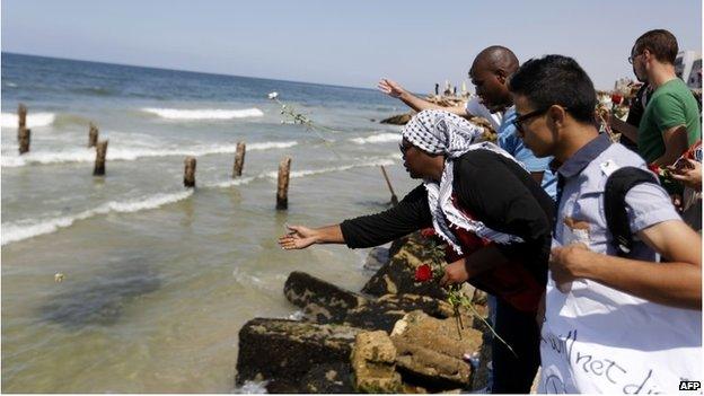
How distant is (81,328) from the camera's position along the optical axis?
23.9ft

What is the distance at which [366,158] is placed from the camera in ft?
85.3

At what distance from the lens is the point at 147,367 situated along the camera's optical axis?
6.38 m

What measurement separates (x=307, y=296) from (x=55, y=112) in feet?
103

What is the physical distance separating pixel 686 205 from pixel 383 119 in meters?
58.7

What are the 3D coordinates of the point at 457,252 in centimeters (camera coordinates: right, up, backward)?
(51, -26, -272)

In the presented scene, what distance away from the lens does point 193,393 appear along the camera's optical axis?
5.84 m

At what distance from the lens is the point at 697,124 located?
3.37 metres

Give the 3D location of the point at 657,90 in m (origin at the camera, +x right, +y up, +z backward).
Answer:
(1.85, 0.65, -3.38)

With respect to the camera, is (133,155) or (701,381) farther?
(133,155)

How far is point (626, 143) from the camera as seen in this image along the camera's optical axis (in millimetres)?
4996

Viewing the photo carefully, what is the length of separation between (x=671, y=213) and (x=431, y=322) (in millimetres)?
4364

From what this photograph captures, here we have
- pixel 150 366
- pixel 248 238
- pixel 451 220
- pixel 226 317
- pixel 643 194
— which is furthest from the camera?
pixel 248 238

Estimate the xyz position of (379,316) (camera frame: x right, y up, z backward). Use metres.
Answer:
(0.33, -1.42, -6.69)

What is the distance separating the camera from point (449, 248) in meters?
2.76

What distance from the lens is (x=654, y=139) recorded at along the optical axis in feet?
11.8

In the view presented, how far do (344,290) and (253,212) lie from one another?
737cm

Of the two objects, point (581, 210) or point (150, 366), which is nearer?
point (581, 210)

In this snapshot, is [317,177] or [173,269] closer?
[173,269]

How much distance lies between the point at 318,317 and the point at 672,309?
6261mm

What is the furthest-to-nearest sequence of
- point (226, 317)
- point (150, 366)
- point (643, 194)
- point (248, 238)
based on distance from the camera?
1. point (248, 238)
2. point (226, 317)
3. point (150, 366)
4. point (643, 194)

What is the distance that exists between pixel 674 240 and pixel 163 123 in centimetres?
3602

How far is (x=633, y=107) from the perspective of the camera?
175 inches
